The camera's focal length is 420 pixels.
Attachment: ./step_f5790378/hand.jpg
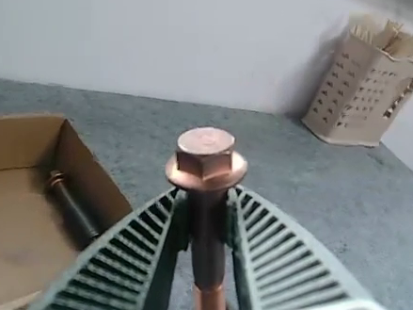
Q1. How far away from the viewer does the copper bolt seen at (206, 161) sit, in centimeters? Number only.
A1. 10.7

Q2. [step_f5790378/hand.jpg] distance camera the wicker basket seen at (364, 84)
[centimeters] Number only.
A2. 57.2

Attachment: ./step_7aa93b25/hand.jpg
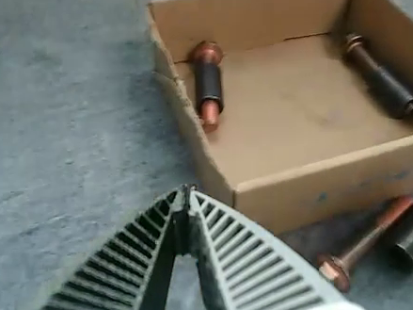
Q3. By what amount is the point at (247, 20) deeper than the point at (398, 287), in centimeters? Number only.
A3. 9.0

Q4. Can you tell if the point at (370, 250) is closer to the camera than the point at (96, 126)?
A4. Yes.

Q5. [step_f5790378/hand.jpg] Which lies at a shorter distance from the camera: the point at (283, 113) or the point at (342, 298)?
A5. point at (342, 298)

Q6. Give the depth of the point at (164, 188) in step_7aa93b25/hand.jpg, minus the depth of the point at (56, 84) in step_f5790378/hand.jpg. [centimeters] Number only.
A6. -23.6

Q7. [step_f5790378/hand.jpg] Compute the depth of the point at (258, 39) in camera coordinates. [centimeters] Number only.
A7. 54.3

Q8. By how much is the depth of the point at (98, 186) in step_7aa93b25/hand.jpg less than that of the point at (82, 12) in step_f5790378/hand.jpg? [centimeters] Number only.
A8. 19.5

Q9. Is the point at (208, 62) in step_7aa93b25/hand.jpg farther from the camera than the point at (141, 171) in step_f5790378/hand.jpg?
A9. No.

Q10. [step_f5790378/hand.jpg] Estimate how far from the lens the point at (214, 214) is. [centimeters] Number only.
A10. 11.8

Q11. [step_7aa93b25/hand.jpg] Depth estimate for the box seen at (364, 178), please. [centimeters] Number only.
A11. 20.1

